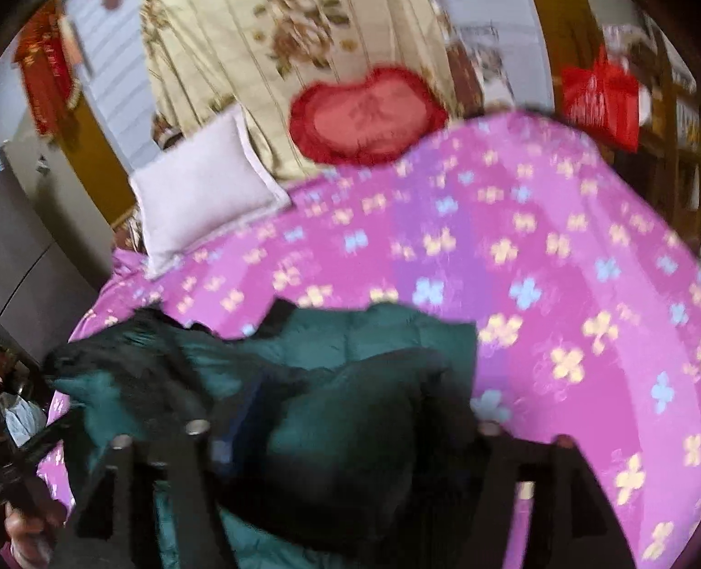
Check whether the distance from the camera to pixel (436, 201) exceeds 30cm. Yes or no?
Yes.

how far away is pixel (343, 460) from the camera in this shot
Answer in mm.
Close to 76mm.

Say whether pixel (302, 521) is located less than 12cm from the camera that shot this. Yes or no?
Yes.

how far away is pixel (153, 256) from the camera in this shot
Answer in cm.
Close to 61.1cm.

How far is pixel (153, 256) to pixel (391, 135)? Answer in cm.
It comes to 71.8cm.

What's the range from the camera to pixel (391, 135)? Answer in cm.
68.3cm, roughly.

